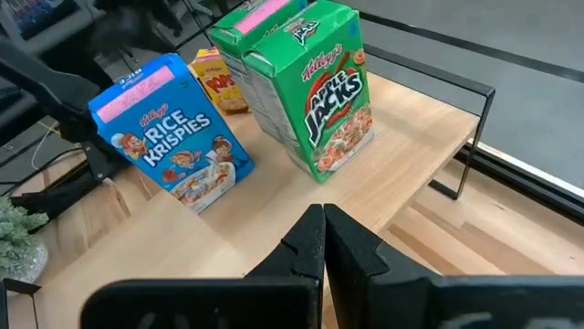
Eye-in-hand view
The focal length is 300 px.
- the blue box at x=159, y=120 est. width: 7.1 centimetres
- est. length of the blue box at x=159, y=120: 12.8 centimetres
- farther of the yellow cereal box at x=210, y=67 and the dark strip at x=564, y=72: The dark strip
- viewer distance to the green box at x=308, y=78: 19.2 centimetres
